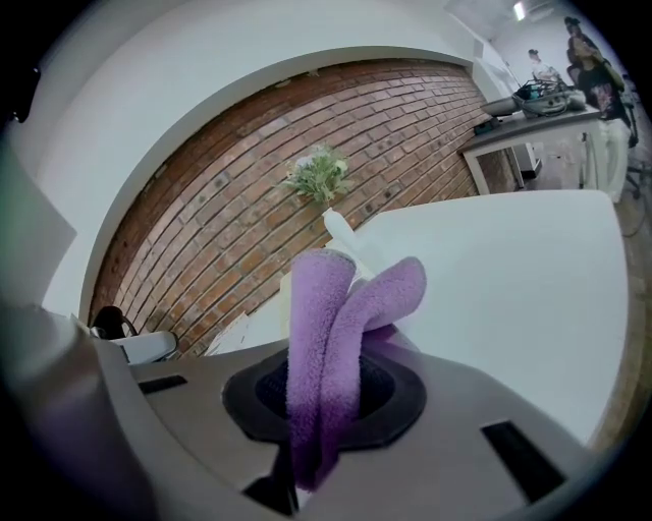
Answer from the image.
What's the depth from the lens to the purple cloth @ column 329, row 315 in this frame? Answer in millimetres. 73 millimetres.
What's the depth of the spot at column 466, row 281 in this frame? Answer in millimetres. 121 millimetres.
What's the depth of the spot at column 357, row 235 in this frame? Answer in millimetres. 516 millimetres.
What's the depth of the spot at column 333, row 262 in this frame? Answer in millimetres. 89 millimetres.
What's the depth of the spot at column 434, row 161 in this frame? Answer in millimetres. 615 millimetres.
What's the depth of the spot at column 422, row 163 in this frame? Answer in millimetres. 601 millimetres.
